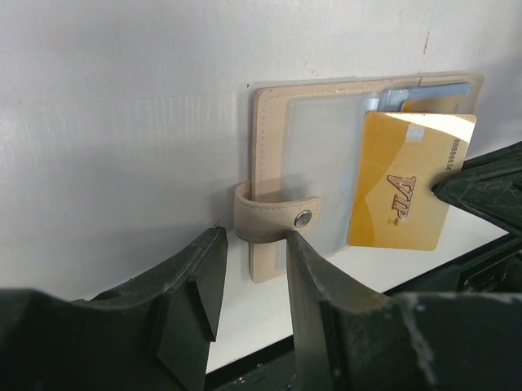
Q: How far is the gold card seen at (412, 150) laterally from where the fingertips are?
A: It comes to 8.5cm right.
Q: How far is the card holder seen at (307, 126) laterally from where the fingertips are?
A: It comes to 2.4cm right.
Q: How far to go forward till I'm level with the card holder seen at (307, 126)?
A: About 4.0cm.
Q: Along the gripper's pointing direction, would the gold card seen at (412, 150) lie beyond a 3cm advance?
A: yes
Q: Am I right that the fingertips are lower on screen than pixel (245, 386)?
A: No.
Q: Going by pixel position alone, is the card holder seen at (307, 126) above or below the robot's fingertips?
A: The card holder seen at (307, 126) appears above the robot's fingertips in the 2D image.
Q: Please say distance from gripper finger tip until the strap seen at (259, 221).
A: About 0.7cm from the strap seen at (259, 221).
